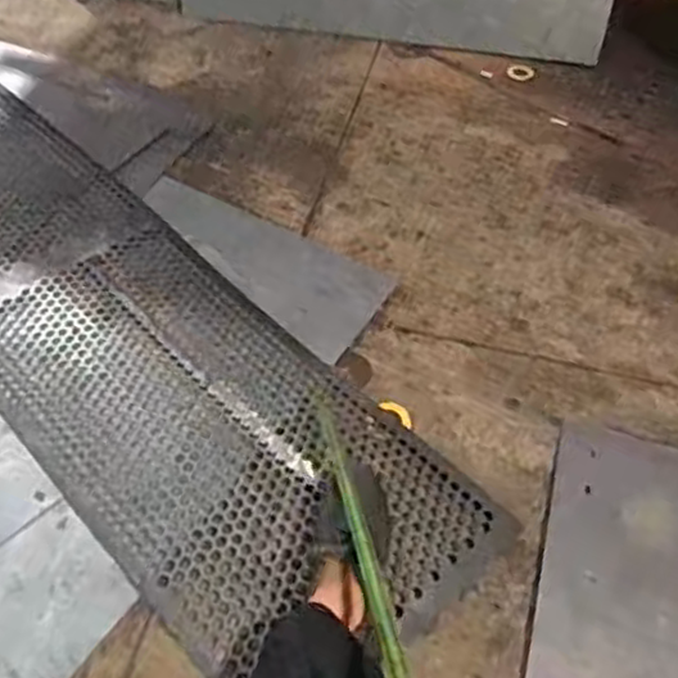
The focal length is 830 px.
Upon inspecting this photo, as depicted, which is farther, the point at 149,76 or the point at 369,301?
the point at 149,76

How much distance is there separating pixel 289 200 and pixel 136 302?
0.47 meters

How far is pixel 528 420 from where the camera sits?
1510 millimetres

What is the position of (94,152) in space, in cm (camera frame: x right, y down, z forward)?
(-60.4, -46.5, 199.5)

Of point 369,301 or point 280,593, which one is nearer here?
point 280,593

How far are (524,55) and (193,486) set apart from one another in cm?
170.7

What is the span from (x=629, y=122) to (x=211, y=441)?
4.958 ft

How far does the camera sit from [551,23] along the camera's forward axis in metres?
2.36

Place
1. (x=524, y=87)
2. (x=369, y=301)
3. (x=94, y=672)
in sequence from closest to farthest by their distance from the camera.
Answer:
(x=94, y=672), (x=369, y=301), (x=524, y=87)

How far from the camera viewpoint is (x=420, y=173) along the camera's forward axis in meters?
2.01

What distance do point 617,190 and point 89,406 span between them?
4.343ft

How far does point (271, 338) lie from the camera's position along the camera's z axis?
62.74 inches

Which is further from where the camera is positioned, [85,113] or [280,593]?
[85,113]

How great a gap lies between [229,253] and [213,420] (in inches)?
17.34

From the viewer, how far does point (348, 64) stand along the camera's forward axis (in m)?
2.35

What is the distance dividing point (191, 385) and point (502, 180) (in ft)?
3.12

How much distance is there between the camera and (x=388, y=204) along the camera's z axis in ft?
6.30

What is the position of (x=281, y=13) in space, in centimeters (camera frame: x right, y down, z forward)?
(-18.1, -102.4, 250.9)

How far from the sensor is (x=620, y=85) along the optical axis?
7.756ft

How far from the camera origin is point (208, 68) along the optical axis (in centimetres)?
231.1

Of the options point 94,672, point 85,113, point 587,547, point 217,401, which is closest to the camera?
point 94,672

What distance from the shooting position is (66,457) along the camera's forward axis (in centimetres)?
138.3

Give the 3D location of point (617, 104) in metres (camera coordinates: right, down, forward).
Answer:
(0.780, -0.667, 2.303)
